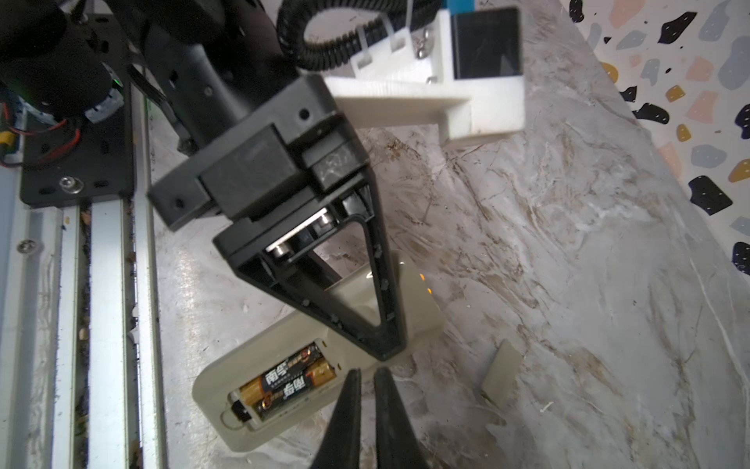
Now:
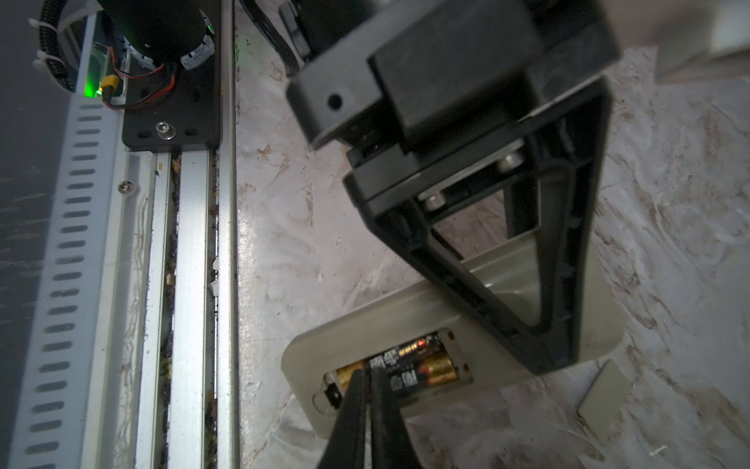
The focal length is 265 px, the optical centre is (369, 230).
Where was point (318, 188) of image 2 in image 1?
hidden
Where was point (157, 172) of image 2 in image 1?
[64, 227]
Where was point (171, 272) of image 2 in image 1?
[85, 327]
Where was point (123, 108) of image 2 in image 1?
[21, 166]
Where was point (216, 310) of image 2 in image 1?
[137, 357]
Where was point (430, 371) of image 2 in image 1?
[314, 374]
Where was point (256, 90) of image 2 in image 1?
[171, 137]
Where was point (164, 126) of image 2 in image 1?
[69, 180]
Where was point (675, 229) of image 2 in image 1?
[546, 224]
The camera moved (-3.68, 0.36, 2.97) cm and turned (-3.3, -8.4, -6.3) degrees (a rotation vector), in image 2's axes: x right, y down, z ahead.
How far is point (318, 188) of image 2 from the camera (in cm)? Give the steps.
In image 1: hidden, so can't triangulate
Depth: about 22.8 cm
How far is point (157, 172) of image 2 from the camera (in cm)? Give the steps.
In image 1: (64, 227)
Lens distortion: small
With the camera's turn undone = (64, 227) rotated by (3.3, 8.4, 6.3) degrees = (143, 186)
Shift in x = 143 - 157 = -14 px
Pixels from centre = 143 - 369 = -226 px
Depth = (focal length * move right - pixels from centre * move ahead) / shift = (265 * (-3.68) - (-226) * 2.97) / (-14) = (-975.2 - (-671.22)) / (-14) = -303.98 / (-14) = 21.7 cm
